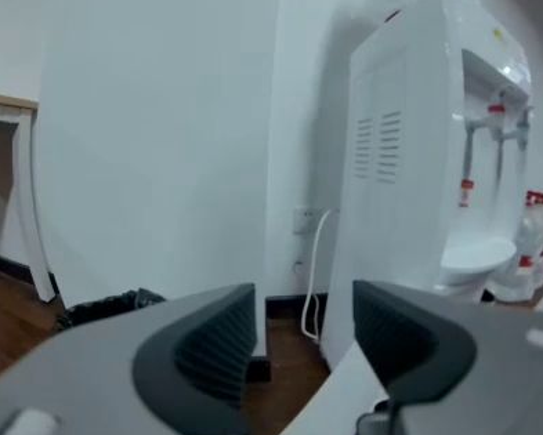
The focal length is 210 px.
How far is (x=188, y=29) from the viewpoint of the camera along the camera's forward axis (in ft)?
0.837

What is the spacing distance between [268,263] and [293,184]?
0.825 ft

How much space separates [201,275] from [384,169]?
1.225ft

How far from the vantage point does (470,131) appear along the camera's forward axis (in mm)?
201

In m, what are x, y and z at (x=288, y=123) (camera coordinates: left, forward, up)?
(-0.043, 0.524, 0.255)

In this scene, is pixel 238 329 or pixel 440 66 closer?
pixel 238 329

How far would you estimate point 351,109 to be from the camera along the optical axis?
1.258 ft

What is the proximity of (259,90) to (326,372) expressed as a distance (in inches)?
26.86

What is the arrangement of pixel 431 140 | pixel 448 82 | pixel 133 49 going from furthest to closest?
pixel 133 49
pixel 431 140
pixel 448 82

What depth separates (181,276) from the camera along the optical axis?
1.253ft

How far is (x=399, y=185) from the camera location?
26.6 centimetres

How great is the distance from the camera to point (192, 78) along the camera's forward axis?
11.17 inches

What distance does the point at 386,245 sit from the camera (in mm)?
303

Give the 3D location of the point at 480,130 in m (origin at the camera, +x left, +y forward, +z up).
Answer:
(-0.309, 0.203, 0.117)

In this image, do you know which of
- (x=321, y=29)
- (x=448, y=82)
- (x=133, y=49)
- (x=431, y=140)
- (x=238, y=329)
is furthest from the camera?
(x=321, y=29)

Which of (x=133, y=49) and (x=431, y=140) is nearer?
(x=431, y=140)

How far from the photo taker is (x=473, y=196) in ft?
0.769

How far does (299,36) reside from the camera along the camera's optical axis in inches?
17.55

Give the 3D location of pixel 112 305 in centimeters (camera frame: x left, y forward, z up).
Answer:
(29.7, 34.1, -17.5)

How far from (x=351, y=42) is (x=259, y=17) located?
0.371m

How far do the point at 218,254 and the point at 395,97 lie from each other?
1.301 ft

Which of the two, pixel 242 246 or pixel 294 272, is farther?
pixel 294 272

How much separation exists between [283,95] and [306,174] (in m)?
0.229
